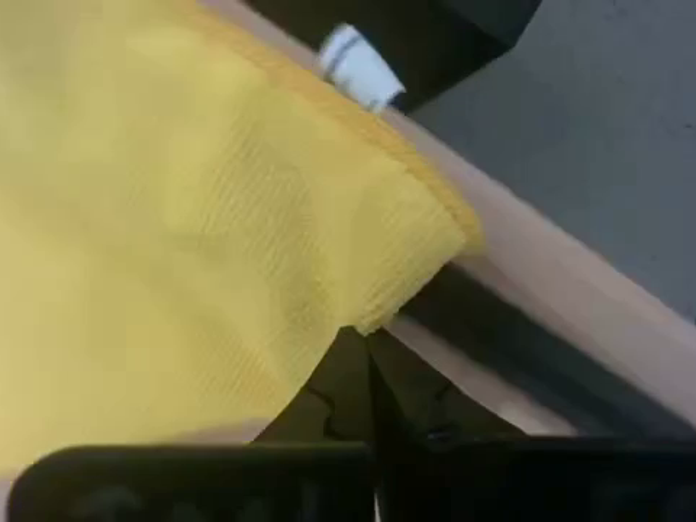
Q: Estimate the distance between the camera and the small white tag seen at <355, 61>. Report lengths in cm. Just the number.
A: 12.0
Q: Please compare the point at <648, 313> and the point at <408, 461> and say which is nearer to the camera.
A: point at <408, 461>
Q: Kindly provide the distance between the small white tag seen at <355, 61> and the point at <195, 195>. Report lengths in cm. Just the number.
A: 5.3
